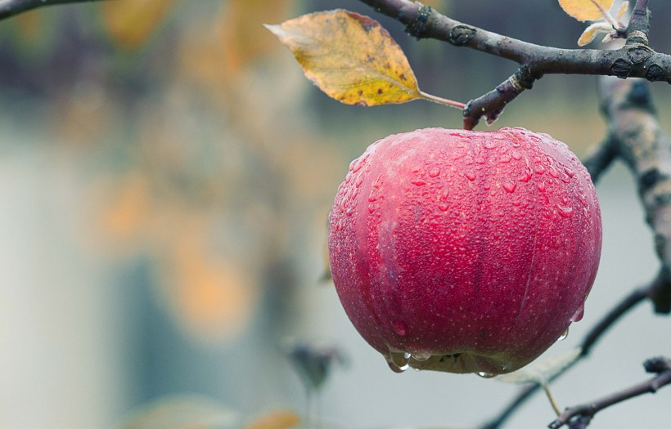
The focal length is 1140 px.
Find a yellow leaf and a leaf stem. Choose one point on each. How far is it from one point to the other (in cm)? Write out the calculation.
Yellow leaf: pixel (350, 57), depth ≈ 33.1 cm
Leaf stem: pixel (442, 100), depth ≈ 32.4 cm
Offset across the image ≈ 2.9 cm
Depth offset = 33.1 - 32.4 = 0.7 cm
Straight-line distance = sqrt(offset across the image^2 + depth offset^2) = sqrt(2.9^2 + 0.7^2) = 3.0 cm
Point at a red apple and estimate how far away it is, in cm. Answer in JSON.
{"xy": [466, 246], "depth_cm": 31.2}
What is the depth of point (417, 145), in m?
0.325
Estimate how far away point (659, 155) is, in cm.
42.5
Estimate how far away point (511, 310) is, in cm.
31.6
